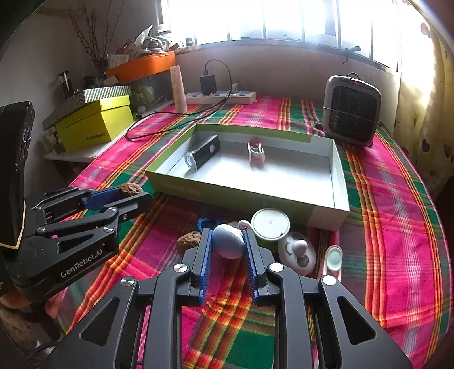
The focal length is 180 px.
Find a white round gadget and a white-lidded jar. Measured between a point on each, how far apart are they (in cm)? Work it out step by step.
White round gadget: at (298, 252), depth: about 13.0 cm
White-lidded jar: at (269, 224), depth: about 14.5 cm
Offset in the image plane: about 3.2 cm
Depth offset = 14.5 - 13.0 = 1.5 cm
Straight-line distance = sqrt(offset in the image plane^2 + depth offset^2) = sqrt(3.2^2 + 1.5^2) = 3.5 cm
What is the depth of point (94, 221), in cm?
9.4
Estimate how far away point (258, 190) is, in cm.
21.6
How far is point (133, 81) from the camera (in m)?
0.488
